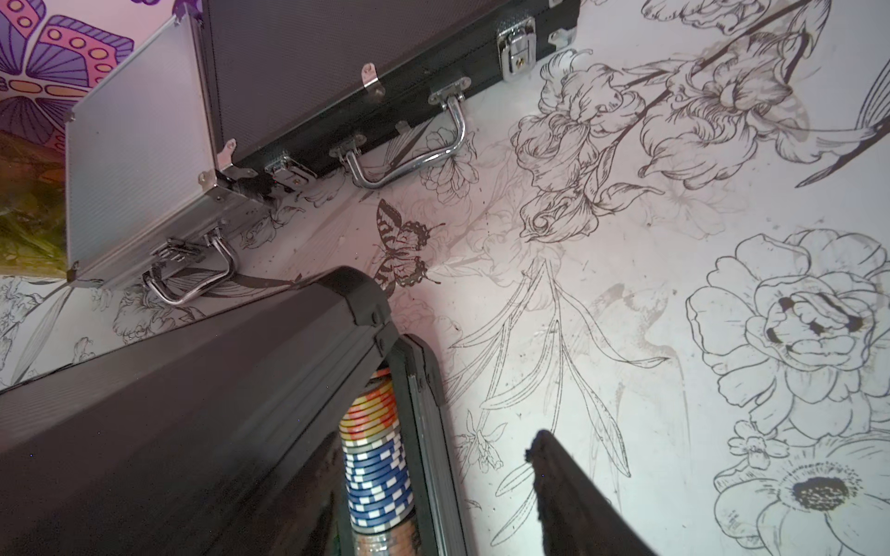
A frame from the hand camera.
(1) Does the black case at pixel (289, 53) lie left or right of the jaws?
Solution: left
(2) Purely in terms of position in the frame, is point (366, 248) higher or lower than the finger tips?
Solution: higher
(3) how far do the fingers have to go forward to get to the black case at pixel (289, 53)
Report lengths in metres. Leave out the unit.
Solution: 0.239
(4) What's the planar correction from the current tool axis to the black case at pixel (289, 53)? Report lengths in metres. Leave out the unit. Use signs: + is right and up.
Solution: [-0.123, 0.124]
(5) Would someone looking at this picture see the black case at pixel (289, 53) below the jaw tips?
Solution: no
